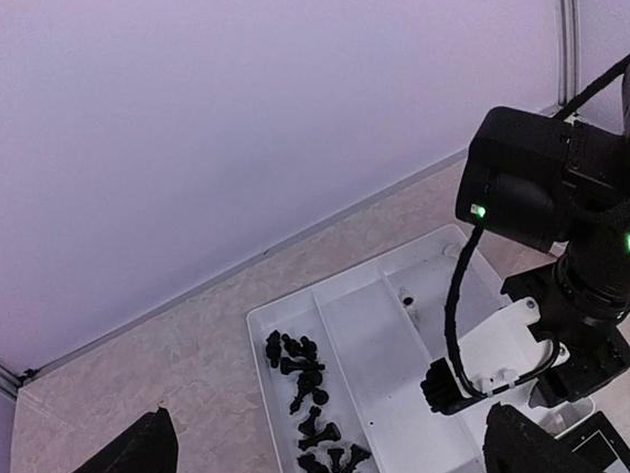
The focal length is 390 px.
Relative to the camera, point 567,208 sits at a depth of 0.165 m.
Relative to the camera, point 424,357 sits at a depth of 0.366 m.
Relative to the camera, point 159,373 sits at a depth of 0.458 m.
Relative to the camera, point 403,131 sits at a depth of 0.563 m.
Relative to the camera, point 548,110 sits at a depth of 0.630 m.
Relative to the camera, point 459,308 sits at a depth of 0.393 m.
